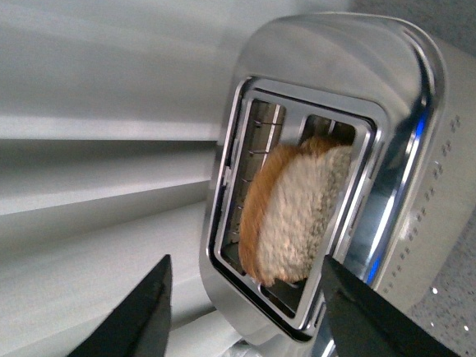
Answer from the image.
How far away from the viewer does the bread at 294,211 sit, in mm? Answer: That's 203 millimeters.
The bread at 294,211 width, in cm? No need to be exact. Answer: My estimate is 5 centimeters.
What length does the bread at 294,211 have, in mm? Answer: Approximately 106 millimeters.
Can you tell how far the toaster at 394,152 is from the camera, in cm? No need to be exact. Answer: Close to 17 centimeters.
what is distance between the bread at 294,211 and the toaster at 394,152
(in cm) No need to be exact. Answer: Roughly 6 centimeters in a straight line.
